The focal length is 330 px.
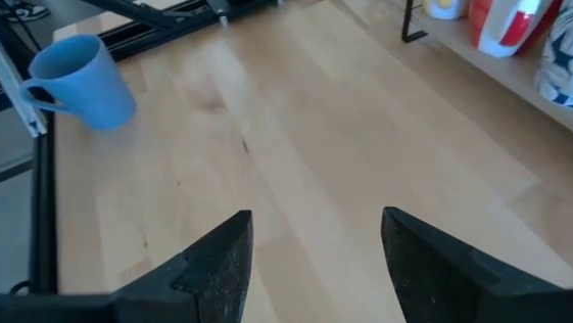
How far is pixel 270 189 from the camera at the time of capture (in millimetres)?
362

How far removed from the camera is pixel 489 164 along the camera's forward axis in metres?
0.341

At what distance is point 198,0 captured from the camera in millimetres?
585

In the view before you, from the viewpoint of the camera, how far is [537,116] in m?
0.367

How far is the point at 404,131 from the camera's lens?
0.381 metres

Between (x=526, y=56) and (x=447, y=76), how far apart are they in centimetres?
8.6

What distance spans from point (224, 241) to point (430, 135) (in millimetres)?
346

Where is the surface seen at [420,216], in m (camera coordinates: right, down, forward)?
(0.129, 0.053, 0.318)

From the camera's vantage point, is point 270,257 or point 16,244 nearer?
point 270,257

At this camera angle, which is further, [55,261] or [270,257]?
[55,261]

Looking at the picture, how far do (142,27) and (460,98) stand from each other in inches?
19.74

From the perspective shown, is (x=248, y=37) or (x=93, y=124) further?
(x=248, y=37)

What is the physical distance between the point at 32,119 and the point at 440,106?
1.806 ft

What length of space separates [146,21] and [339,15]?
0.306m

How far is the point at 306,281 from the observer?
0.976 ft

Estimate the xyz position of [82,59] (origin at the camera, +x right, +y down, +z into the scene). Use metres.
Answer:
(-0.268, -0.133, 0.437)

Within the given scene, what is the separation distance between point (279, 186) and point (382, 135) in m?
0.133

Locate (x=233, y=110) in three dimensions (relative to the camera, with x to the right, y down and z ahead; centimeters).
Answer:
(-7.0, -6.6, 44.2)

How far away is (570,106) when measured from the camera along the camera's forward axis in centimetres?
31.1

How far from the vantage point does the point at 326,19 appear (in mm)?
535

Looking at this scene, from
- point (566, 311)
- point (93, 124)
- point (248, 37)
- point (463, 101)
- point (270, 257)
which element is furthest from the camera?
point (248, 37)

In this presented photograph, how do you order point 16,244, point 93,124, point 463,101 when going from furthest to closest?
point 16,244 > point 93,124 > point 463,101

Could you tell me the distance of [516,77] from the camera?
34.6 cm
